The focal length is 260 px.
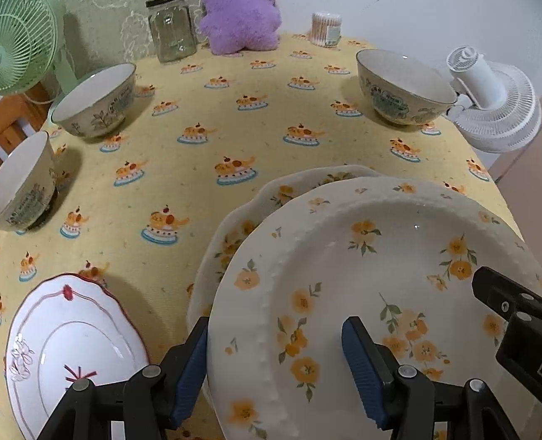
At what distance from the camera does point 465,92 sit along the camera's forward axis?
428 millimetres

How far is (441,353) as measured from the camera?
0.357ft

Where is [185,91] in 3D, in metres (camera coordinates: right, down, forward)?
(-0.121, -0.185, 0.318)

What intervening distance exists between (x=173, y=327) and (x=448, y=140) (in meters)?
0.376

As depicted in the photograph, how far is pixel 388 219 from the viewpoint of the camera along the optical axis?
0.141m

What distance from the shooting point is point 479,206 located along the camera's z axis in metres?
0.135

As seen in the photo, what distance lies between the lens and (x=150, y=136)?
0.884ft

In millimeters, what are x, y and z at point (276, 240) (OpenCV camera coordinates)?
(3, 10, 127)

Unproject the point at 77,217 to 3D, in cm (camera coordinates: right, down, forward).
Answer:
(-20.3, -1.0, 21.5)

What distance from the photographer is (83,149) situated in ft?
0.893

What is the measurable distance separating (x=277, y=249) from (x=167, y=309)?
104 mm

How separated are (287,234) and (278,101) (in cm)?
22.8

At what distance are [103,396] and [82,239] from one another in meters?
0.200

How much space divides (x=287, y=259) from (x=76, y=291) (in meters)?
0.158

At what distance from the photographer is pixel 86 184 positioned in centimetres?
23.8

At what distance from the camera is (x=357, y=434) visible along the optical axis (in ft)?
0.281

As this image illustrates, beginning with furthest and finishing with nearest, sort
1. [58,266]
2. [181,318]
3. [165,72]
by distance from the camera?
[165,72] → [58,266] → [181,318]

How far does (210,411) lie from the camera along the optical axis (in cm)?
13.1

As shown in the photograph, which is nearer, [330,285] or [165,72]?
[330,285]

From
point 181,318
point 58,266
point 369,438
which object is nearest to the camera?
point 369,438

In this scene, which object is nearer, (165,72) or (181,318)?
(181,318)

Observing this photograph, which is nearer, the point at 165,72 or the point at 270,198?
the point at 270,198

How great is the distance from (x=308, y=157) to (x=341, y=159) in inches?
1.30
